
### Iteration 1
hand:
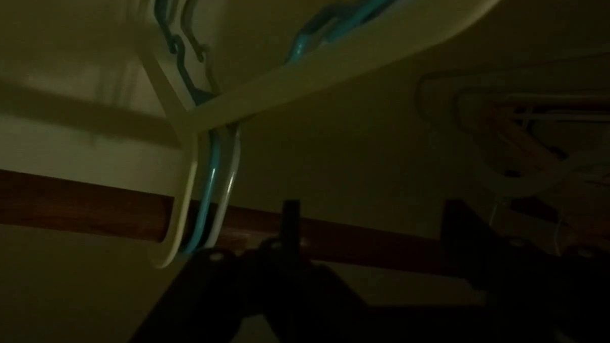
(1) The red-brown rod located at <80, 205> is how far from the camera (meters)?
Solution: approximately 0.231 m
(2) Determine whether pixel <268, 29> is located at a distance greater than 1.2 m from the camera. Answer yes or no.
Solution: no
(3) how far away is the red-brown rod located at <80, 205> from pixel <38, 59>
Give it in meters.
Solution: approximately 0.299 m
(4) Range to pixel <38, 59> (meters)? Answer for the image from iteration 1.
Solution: approximately 0.428 m

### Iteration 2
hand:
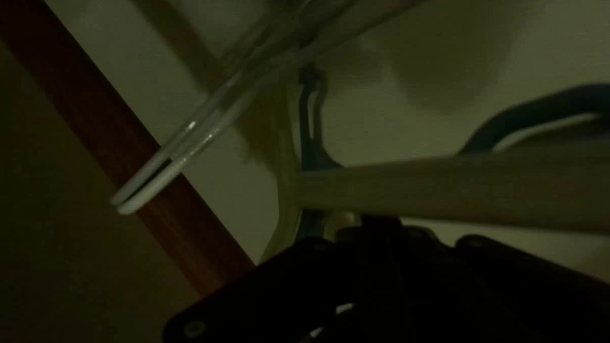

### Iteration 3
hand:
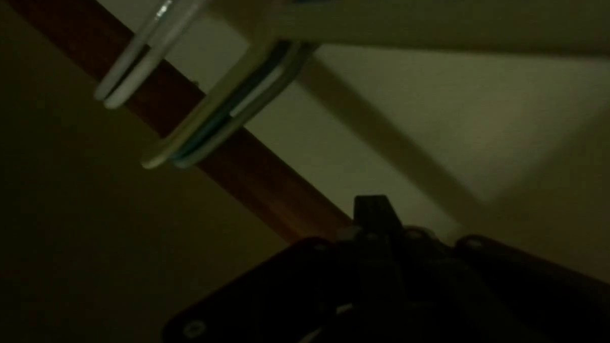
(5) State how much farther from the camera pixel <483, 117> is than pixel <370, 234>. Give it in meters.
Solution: approximately 0.276 m
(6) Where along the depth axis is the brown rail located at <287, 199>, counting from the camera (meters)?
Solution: approximately 0.202 m
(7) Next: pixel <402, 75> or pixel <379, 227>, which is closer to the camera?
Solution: pixel <379, 227>
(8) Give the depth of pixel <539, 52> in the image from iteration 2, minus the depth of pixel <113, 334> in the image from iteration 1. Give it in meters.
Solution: -0.153 m
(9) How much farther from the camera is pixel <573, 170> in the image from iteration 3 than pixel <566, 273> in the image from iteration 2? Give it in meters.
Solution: 0.292 m
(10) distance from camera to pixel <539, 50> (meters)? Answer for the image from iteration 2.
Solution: approximately 0.380 m
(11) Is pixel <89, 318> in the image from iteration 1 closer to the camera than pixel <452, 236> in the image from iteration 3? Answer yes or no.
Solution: no
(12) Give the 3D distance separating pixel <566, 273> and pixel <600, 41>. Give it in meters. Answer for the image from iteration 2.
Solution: approximately 0.389 m
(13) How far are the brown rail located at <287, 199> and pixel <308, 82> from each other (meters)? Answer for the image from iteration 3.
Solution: approximately 0.260 m
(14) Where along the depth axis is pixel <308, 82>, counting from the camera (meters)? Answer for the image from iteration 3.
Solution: approximately 0.433 m
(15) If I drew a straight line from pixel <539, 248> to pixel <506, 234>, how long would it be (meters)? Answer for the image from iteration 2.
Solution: approximately 0.041 m
